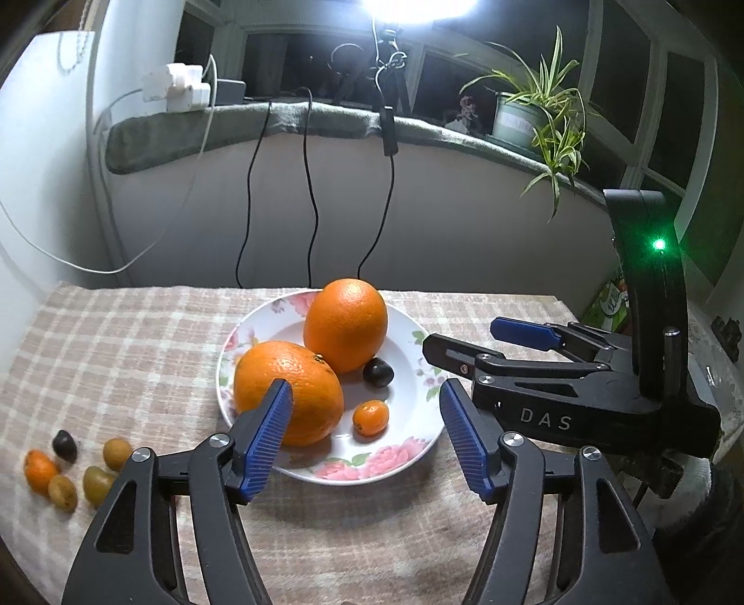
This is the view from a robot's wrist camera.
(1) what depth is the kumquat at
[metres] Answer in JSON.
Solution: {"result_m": 0.190}
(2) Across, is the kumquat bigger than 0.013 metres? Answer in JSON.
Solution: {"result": true}
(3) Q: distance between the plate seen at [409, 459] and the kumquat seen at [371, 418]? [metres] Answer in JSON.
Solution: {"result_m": 0.041}
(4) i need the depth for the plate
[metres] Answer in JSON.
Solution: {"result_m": 0.161}
